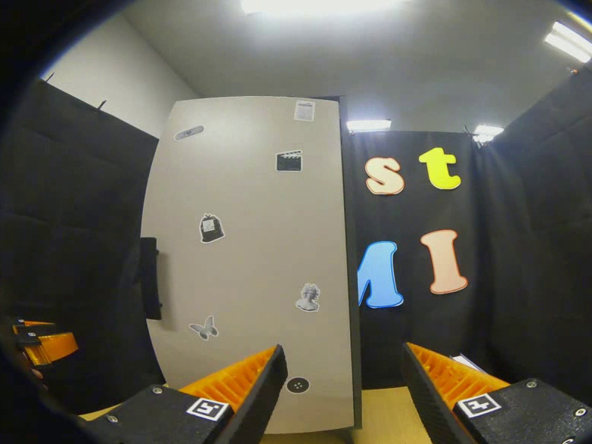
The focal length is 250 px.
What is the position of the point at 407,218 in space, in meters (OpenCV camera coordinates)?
(0.461, -0.019, 0.921)

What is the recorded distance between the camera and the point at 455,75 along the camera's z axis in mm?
1415

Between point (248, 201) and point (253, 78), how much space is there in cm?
217.6

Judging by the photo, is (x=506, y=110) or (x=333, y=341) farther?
(x=506, y=110)

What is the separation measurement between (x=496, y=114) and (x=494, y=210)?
7.002 ft

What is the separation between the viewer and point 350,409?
30.5cm

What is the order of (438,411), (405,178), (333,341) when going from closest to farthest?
(438,411) → (333,341) → (405,178)

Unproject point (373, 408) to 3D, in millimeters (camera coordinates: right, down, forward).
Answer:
(218, 703, 538)

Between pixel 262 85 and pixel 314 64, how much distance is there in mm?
555

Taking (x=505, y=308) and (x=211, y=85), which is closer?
(x=505, y=308)

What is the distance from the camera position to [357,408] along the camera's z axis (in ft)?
1.00

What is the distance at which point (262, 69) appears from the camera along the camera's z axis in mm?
1794

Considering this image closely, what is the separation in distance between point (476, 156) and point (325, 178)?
1073mm

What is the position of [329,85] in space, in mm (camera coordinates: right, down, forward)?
(250, -1533, 2001)

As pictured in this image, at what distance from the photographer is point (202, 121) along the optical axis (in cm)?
40.5

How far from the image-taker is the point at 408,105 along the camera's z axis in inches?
82.01

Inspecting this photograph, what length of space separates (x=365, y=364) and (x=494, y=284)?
644mm

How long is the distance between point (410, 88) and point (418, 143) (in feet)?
4.38

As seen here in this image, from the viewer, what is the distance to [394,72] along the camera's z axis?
5.457ft

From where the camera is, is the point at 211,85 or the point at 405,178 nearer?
the point at 405,178

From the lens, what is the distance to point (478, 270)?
0.75m

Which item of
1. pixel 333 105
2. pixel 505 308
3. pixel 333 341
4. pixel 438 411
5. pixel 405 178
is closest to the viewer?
pixel 438 411

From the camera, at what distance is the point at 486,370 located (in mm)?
555
